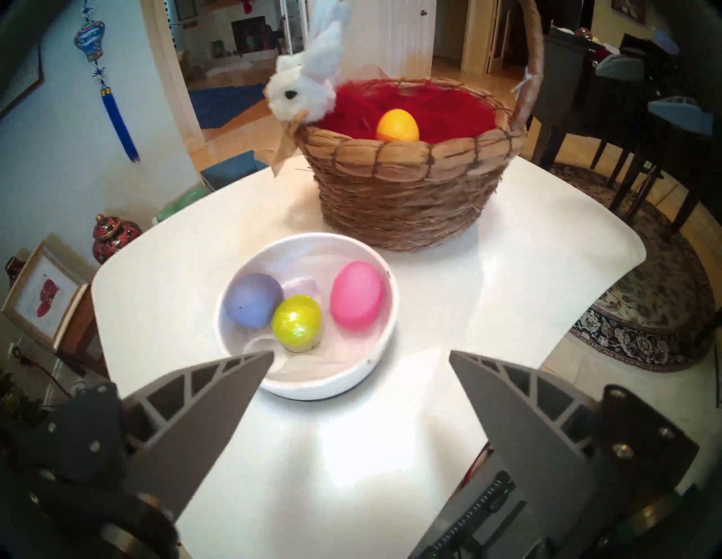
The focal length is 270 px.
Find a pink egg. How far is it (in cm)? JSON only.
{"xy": [357, 288], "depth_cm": 20.4}
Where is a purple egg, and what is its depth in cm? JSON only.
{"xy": [254, 295], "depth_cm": 19.5}
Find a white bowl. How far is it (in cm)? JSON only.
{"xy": [304, 263], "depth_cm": 25.1}
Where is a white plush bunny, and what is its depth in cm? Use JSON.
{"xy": [297, 88], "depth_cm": 21.3}
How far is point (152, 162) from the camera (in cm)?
109.7
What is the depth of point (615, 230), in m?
0.32
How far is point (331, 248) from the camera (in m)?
0.24
